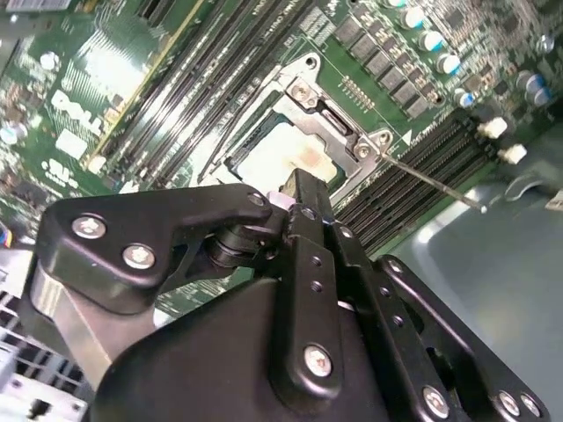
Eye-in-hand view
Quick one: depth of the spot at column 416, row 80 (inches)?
6.9 in
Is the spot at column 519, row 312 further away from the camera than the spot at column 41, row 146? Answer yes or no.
no
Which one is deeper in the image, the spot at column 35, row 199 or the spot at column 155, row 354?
the spot at column 35, row 199
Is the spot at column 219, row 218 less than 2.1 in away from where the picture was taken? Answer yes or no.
no
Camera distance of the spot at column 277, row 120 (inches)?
7.0 in
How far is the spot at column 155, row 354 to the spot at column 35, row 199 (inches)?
7.6 in
